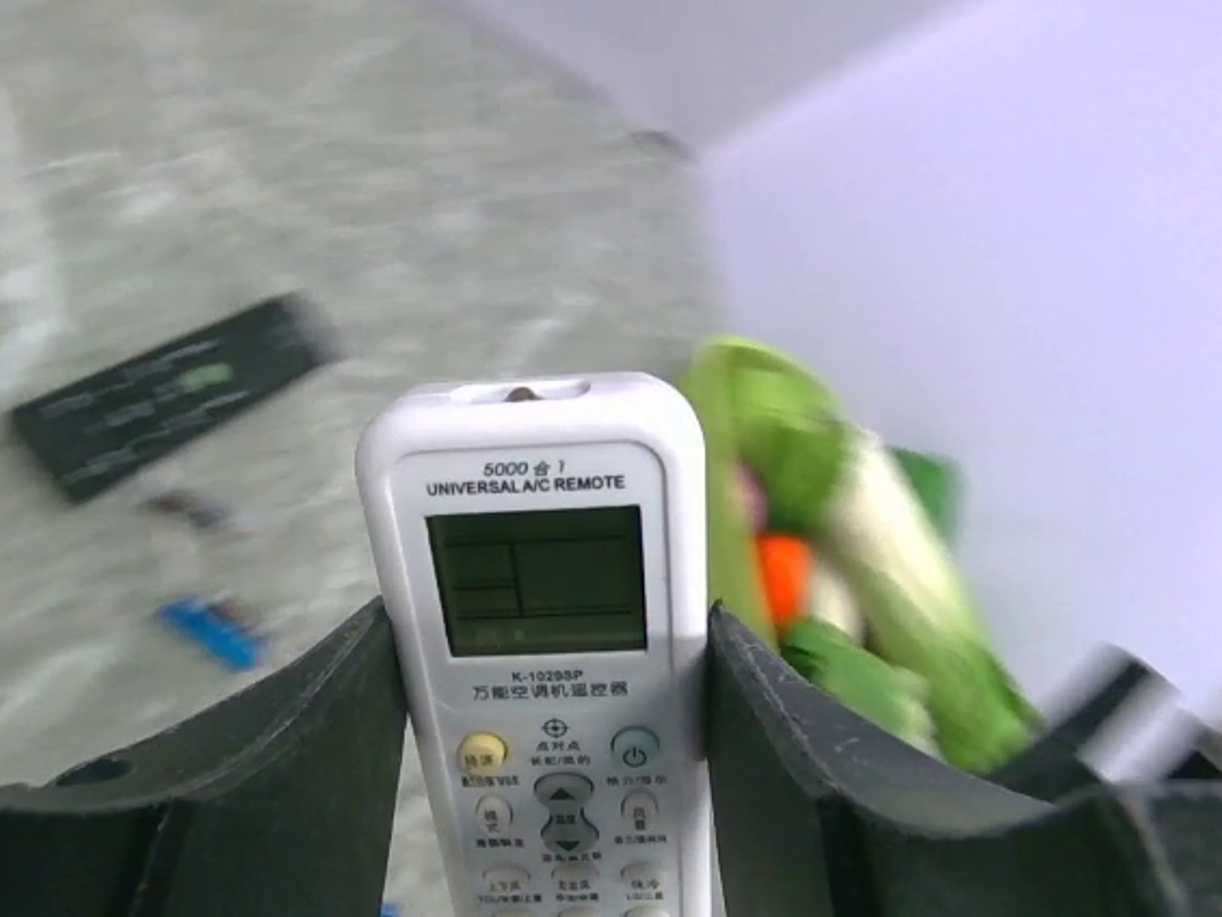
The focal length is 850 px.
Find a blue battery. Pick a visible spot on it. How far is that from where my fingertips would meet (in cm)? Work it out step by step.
Where the fingertips would meet: at (564, 625), depth ~ 14.9 cm
Blue battery: at (191, 617), depth ~ 34.4 cm
Forward = object depth - fingertip depth = 34.4 - 14.9 = 19.5 cm
Right of the fingertips ~ -16.1 cm
Down from the fingertips ~ 2.0 cm
Total distance = sqrt(forward**2 + right**2 + down**2) = sqrt(19.5**2 + (-16.1)**2 + 2.0**2) = 25.4 cm
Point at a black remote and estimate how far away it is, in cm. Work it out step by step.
Position in the image: (104, 427)
Edge pixels: (156, 349), (194, 439)
Span in the image = sqrt((194 - 156)**2 + (439 - 349)**2) = 98 px
True span ~ 4.1 cm
Depth = focal length * true span / span in the image = 850 * 4.1 / 98 = 35.6 cm
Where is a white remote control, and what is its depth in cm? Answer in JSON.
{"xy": [537, 507], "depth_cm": 11.8}
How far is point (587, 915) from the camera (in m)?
0.15
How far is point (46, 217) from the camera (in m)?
0.35
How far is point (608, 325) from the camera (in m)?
0.71
